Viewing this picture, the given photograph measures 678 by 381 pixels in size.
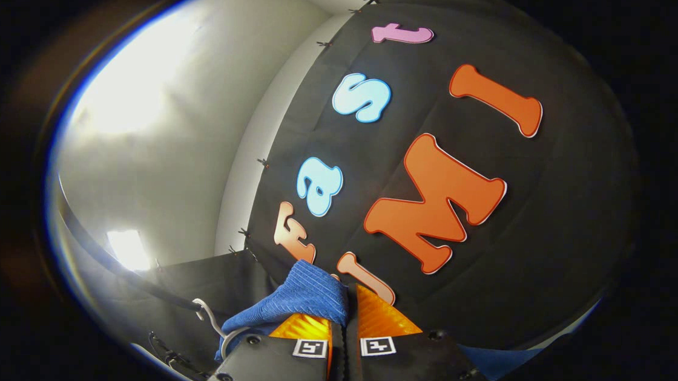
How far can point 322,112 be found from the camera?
0.76 m

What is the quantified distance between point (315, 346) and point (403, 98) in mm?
667

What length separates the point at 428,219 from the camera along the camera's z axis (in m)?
0.51

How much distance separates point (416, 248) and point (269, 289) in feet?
3.17

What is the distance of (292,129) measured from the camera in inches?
35.32

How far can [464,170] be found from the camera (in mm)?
447

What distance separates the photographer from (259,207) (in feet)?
3.60

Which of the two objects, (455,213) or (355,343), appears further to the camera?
(455,213)

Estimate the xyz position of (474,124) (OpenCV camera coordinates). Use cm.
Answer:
(37.6, -21.5, 41.6)

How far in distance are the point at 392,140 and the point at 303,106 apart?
51.2 cm

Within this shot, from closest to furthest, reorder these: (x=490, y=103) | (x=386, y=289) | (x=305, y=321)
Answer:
1. (x=305, y=321)
2. (x=490, y=103)
3. (x=386, y=289)

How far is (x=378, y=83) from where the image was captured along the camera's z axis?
58.0 cm

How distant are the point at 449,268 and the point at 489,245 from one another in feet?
0.48

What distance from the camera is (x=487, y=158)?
0.41 metres

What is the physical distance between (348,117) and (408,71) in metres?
0.30

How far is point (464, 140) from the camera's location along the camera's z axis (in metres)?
0.44

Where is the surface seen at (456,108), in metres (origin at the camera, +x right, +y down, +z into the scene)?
(0.338, -0.276, 0.439)

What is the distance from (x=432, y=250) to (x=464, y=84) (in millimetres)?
581

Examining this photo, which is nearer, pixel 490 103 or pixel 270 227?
pixel 490 103

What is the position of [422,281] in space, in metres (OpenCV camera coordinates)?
(0.270, 0.328, 0.516)

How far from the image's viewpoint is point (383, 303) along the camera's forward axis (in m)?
0.10

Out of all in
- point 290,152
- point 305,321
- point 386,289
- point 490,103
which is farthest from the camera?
point 290,152

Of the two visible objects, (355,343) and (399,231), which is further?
(399,231)
